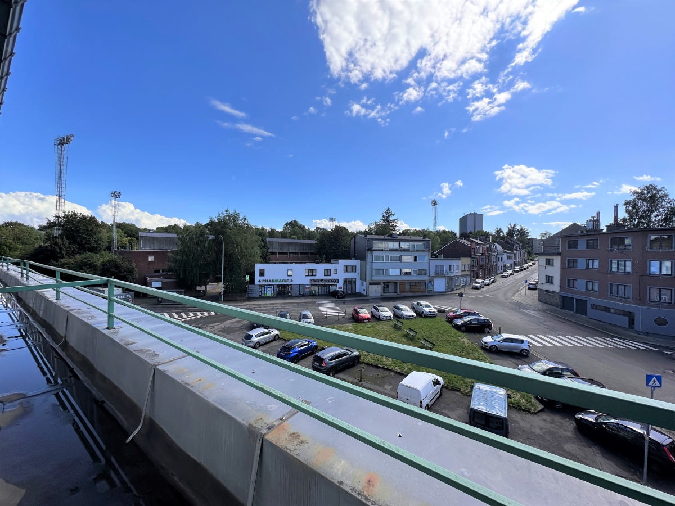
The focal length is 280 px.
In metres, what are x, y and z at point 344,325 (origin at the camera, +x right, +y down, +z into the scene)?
(0.56, 5.76, 22.14)

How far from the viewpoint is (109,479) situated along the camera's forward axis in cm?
179

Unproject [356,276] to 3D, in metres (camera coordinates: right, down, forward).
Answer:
(2.67, 3.39, 39.69)

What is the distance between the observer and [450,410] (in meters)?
10.9

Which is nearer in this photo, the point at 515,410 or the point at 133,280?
the point at 515,410

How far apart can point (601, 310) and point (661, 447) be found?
26.2 m

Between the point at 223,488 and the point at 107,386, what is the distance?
6.28 ft

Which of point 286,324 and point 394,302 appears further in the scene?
point 394,302

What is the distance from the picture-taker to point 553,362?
1431cm

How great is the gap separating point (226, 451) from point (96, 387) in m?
2.03

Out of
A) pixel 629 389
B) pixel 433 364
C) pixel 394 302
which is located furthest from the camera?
pixel 394 302

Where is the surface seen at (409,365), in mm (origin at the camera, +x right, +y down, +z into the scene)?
(3793, 5965, 14820)

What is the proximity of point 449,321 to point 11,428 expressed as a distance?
26.7 meters

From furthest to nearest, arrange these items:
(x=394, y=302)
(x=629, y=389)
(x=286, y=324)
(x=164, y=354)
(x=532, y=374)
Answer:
(x=394, y=302) → (x=629, y=389) → (x=164, y=354) → (x=286, y=324) → (x=532, y=374)

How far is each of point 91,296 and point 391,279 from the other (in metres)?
35.1

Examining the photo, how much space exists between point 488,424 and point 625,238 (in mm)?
27872

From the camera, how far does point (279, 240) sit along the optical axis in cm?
5275

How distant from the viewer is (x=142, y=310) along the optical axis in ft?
12.0

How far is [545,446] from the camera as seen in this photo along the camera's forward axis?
9.23 m

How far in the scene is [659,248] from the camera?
23406 millimetres

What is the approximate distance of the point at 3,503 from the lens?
60.9 inches

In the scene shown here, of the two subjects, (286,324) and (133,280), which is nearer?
(286,324)

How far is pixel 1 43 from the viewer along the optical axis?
300 cm
